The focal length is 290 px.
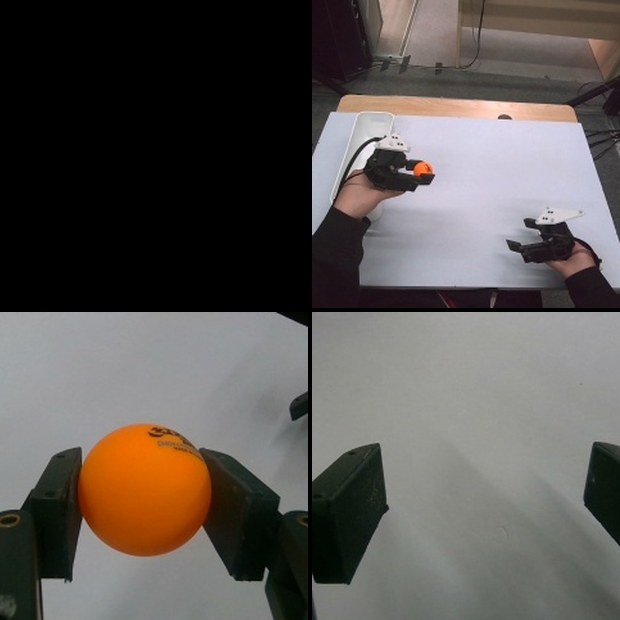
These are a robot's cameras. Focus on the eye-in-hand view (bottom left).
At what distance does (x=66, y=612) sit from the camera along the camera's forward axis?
0.640 ft

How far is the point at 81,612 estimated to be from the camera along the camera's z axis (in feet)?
0.649

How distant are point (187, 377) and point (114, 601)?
0.854ft

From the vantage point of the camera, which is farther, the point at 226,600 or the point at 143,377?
the point at 143,377

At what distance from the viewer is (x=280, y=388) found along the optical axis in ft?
1.264

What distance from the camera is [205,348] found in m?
0.392

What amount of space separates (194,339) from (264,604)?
31.9 centimetres

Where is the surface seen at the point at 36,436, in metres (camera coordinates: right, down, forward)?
(-0.110, -0.028, 0.262)

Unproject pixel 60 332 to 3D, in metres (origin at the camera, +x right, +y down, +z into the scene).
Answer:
(-0.115, -0.163, 0.344)

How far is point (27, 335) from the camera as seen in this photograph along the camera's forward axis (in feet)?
1.080

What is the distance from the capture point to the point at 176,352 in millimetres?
375

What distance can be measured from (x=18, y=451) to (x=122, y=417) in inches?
4.30

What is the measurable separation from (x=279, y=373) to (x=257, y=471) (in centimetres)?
16.6

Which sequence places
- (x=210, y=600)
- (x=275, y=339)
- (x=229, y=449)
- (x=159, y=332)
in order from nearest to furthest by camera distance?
(x=210, y=600) → (x=229, y=449) → (x=159, y=332) → (x=275, y=339)

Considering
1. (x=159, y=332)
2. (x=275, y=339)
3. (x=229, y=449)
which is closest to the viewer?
(x=229, y=449)

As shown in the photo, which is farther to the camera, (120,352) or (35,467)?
(120,352)

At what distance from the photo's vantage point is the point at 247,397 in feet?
1.187

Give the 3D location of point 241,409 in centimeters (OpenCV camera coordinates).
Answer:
(9.7, -6.4, 34.8)

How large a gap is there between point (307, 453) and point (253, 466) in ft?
0.229

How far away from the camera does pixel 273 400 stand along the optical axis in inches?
14.58

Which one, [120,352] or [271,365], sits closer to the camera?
[120,352]

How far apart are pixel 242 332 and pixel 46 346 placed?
0.272 meters

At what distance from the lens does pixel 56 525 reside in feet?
0.237
